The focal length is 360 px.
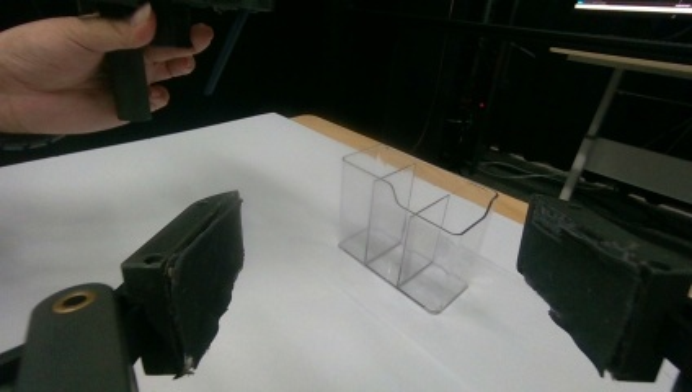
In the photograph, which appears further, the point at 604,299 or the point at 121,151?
the point at 121,151

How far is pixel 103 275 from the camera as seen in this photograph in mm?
319

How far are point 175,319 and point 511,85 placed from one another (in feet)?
7.351

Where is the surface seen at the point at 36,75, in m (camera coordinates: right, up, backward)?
(-0.207, 0.080, -0.237)

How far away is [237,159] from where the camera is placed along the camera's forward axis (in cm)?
54.3

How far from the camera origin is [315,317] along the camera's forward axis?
29.6 centimetres

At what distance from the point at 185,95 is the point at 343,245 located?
119.5 cm

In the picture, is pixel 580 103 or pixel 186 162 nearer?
pixel 186 162

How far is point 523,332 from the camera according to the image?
296 mm

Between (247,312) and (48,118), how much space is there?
0.209 m

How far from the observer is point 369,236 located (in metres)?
0.332

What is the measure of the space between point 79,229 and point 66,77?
7.59 inches

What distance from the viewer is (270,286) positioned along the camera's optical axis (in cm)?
32.2

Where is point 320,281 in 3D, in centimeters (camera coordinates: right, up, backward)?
(-2.3, -8.1, -33.2)

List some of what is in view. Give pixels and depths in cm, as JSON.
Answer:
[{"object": "organizer", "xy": [408, 227], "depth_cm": 29.1}]

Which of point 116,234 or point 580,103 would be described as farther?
point 580,103

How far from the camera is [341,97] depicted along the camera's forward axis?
72.17 inches

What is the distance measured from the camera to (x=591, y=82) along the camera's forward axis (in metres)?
1.721
